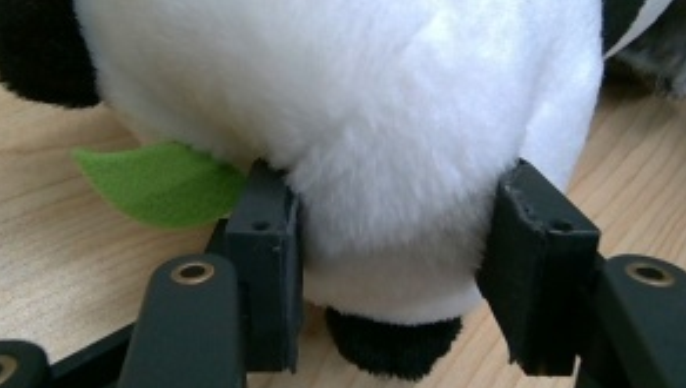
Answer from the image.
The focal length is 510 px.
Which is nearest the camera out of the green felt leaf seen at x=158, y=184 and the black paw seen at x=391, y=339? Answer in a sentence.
That's the green felt leaf.
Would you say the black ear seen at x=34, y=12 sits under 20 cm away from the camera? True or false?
True
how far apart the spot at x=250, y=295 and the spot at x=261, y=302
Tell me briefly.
0.2 cm
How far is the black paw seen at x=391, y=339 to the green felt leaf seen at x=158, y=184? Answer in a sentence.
That's roughly 6.6 cm.
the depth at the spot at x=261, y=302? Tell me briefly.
About 7.6 cm from the camera.
